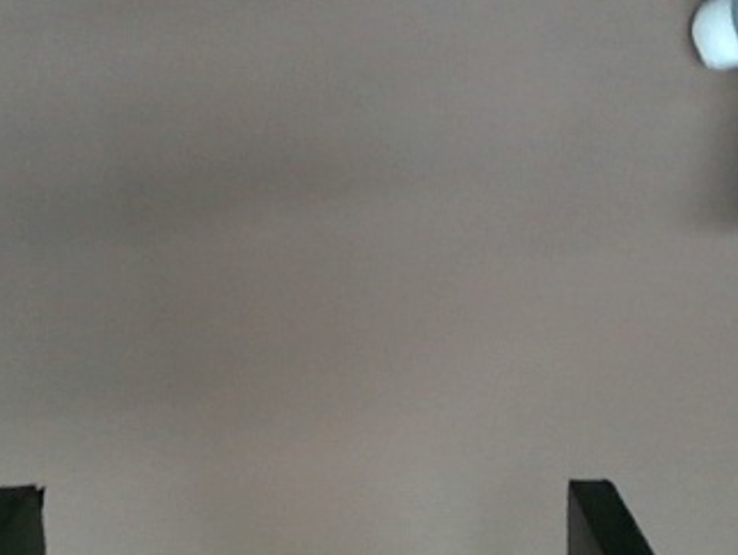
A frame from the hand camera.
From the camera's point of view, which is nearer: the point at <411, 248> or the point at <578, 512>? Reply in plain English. Comparing the point at <411, 248> and the point at <578, 512>, the smaller distance from the camera belongs to the point at <578, 512>.
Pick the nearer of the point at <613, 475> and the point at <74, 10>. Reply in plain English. Of the point at <613, 475> and the point at <74, 10>, the one in front from the camera's view is the point at <74, 10>.
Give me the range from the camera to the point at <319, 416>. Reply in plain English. From the viewpoint of this photo, the point at <319, 416> is 60.2 cm away.
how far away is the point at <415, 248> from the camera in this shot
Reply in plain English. The estimated depth of the point at <415, 248> from the camera is 54.7 cm.
